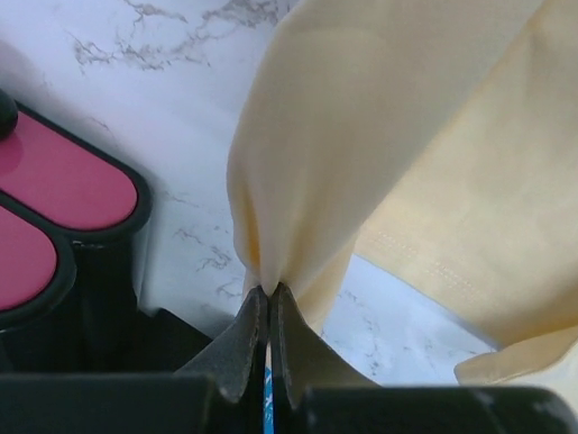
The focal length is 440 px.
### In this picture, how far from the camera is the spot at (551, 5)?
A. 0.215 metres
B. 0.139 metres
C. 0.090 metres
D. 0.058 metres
B

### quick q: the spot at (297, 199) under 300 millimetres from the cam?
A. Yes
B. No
A

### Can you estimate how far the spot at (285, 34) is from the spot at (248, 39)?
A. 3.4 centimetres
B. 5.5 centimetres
A

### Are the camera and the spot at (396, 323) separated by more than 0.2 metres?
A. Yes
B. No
A

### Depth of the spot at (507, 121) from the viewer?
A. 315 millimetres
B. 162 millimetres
B

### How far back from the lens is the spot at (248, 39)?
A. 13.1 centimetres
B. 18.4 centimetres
B

